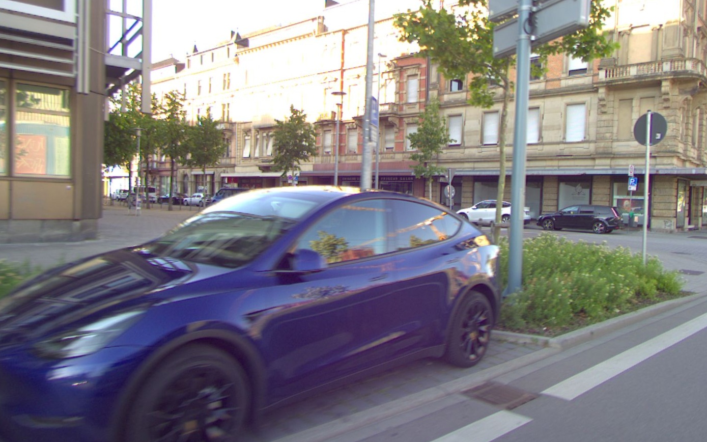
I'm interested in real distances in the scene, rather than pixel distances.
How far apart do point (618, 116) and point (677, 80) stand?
131 inches

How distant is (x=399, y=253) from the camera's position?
13.6ft

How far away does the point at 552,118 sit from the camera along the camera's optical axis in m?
32.3

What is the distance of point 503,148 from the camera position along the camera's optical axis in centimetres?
3450

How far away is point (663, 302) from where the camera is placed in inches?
305

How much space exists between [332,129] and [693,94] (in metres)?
26.4

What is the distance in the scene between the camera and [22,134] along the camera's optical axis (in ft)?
37.0

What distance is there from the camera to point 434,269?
438 centimetres

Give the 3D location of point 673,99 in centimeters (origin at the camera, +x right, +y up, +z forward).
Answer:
(1749, 639, 2768)

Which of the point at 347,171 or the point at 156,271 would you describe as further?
the point at 347,171

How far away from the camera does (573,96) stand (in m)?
31.4

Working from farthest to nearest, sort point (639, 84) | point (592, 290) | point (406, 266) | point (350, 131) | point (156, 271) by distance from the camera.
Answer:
1. point (350, 131)
2. point (639, 84)
3. point (592, 290)
4. point (406, 266)
5. point (156, 271)

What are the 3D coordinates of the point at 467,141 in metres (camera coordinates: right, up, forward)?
(8.14, 5.48, 36.24)

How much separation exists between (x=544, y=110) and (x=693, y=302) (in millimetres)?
26545

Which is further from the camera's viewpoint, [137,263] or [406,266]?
[406,266]

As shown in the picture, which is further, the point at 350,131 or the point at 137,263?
the point at 350,131

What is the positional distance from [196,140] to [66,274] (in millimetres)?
31386

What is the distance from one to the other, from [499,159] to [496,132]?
1820 mm

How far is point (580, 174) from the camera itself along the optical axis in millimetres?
31021

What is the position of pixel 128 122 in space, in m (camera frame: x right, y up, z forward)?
(-16.19, 6.76, 35.93)

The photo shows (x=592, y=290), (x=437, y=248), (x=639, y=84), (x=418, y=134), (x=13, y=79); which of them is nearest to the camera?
(x=437, y=248)

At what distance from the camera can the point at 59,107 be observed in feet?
38.6

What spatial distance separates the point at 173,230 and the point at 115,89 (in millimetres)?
12794
